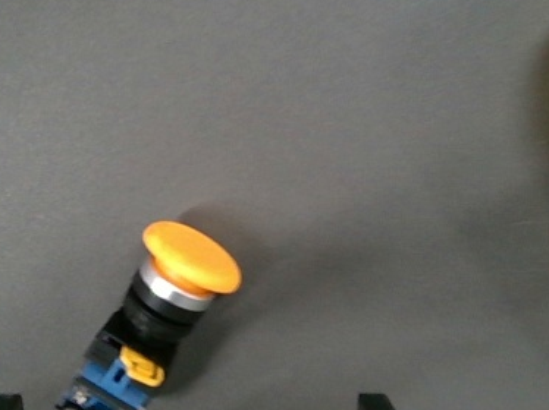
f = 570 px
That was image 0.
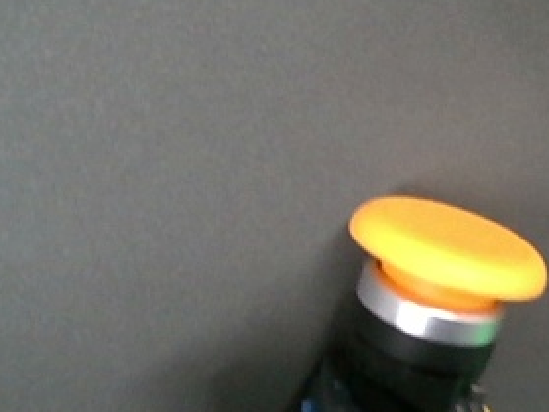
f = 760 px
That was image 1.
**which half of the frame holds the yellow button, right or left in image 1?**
right

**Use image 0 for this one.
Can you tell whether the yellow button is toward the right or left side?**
left

